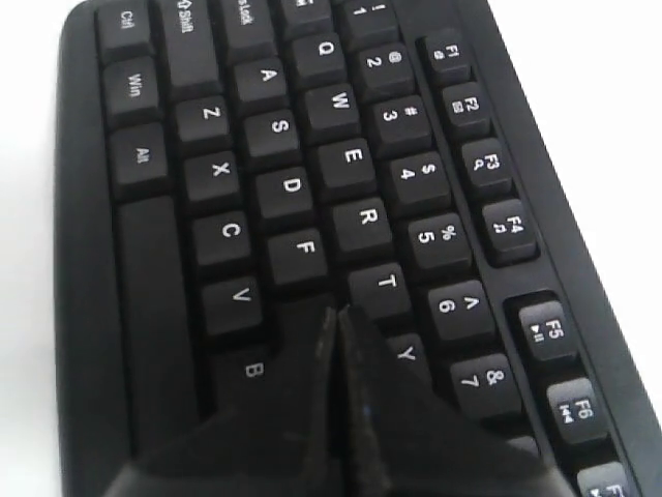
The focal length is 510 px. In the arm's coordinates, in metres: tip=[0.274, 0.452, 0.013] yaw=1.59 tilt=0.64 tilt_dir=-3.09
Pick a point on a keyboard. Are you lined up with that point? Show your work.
Keyboard: pixel (267, 159)
Spot straight below the gripper: (336, 371)
Offset right in the image ≈ -0.019 m
Offset up in the image ≈ 0.056 m
Image right, in the arm's axes = (cos(yaw), sin(yaw)) = (cos(1.59), sin(1.59)) = (-0.019, 1.000)
Image up, in the arm's axes = (-sin(yaw), cos(yaw)) = (-1.000, -0.019)
Move = offset right · image right + offset up · image up = -0.019 · (-0.019, 1.000) + 0.056 · (-1.000, -0.019) = (-0.056, -0.020) m
Goal = tip + move = (0.274, 0.452) + (-0.056, -0.020) = (0.218, 0.432) m
Distance to move = √((-0.056)² + (-0.020)²) = 0.059 m
Lined up (within 0.02 m)? 0.059 ≥ 0.02, so no
